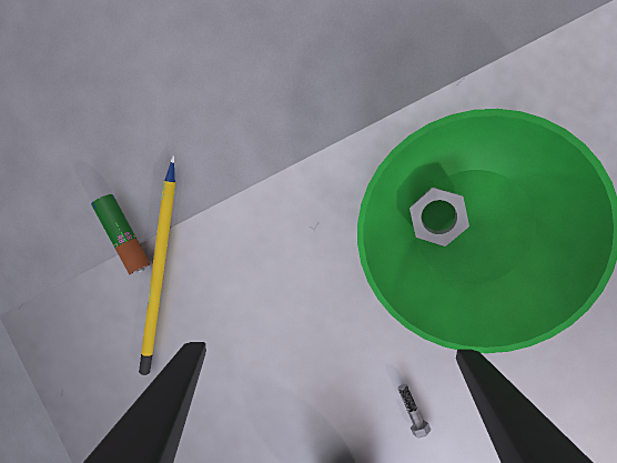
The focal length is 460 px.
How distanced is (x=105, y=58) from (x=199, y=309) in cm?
16.4

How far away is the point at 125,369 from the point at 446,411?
0.208 metres

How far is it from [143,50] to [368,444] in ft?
0.888

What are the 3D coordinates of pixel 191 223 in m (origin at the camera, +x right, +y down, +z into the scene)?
(-0.072, -0.005, 0.281)

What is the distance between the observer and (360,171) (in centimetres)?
25.3

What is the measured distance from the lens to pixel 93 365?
1.030ft

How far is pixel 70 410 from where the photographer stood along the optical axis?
0.325 m

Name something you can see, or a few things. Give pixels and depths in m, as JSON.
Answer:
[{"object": "battery", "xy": [120, 233], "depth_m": 0.279}, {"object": "bolt", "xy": [413, 412], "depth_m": 0.257}, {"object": "bowl", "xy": [512, 238], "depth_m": 0.236}, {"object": "nut", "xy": [441, 234], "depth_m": 0.228}, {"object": "pen", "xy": [158, 270], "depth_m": 0.284}]

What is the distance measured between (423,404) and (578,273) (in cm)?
11.0

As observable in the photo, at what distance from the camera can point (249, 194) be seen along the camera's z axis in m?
0.270

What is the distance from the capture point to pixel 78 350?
12.41 inches

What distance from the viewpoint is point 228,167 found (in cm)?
27.1

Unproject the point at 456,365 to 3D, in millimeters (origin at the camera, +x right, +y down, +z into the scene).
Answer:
(82, 75, 255)

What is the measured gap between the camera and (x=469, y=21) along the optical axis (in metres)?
0.231

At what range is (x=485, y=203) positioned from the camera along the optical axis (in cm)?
23.6
